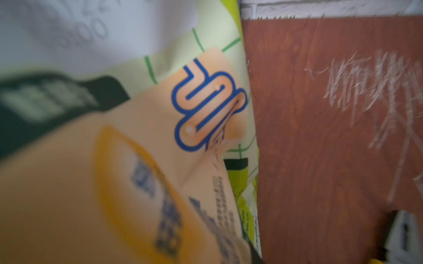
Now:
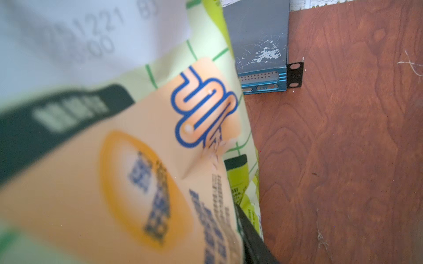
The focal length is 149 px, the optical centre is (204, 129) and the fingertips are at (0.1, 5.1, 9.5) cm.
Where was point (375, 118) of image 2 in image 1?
[288, 107]
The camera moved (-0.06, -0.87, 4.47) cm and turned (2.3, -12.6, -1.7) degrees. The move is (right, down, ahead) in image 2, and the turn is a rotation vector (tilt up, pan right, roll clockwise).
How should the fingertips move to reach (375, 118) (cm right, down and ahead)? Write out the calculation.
In image 1: (288, 107)
Lens distortion: small
Corrected for the turn = (288, 107) rotated by (-2.3, 12.6, 1.7) degrees = (338, 113)
Disparity in x = 338 - 375 = -37 px
Pixels from centre = 338 - 204 = 134 px
Depth = (focal length · move right - pixels from centre · move ahead) / disparity = (149 · (-0.06) - 134 · 4.47) / (-37) = (-8.94 - 598.98) / (-37) = -607.92 / (-37) = 16.4 cm
Right of the camera ≈ 19.0 cm
Down from the camera ≈ -1.1 cm
Offset = (right, down, depth) - fingertips = (19.0, -1.1, 16.4) - (0.1, 5.1, 9.5) = (18.9, -6.2, 6.9) cm
Would closing now pinch that exact spot? no
